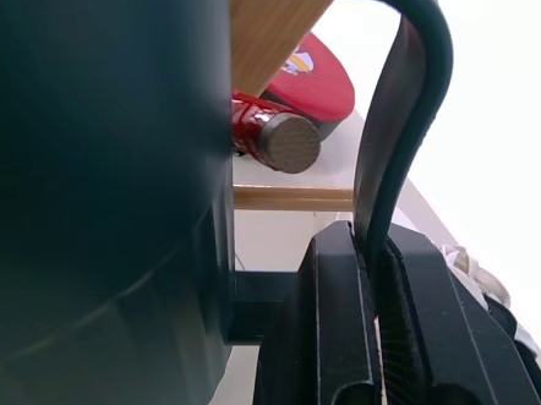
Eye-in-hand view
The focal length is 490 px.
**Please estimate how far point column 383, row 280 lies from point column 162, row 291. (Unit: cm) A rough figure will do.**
3 cm

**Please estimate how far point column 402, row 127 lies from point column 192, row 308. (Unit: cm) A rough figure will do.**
5 cm

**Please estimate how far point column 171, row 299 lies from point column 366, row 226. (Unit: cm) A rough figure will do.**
3 cm

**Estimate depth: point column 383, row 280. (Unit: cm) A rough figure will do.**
8 cm

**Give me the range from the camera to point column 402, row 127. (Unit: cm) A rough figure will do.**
6 cm

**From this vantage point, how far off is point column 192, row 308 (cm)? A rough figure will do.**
8 cm

